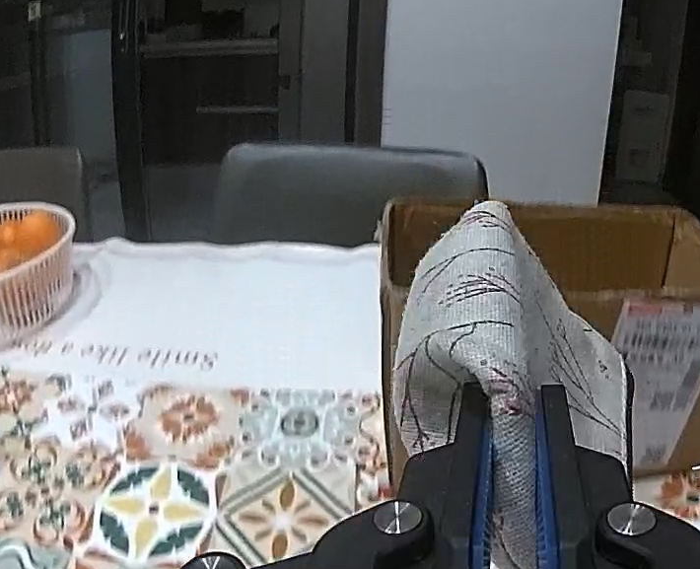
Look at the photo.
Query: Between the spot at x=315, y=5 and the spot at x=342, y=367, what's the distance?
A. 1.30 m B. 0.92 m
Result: A.
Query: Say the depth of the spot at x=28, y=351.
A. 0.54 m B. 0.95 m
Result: A.
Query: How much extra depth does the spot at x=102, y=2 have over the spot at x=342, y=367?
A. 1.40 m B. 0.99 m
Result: B.
